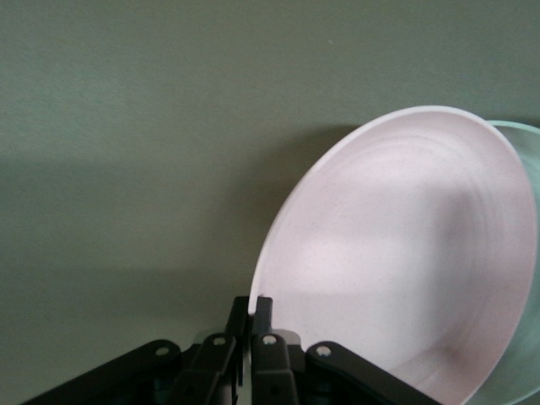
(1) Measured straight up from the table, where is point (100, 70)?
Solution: It's 0 millimeters up.
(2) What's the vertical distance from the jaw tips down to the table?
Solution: The drop is 49 millimeters.
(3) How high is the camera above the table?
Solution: It's 202 millimeters up.
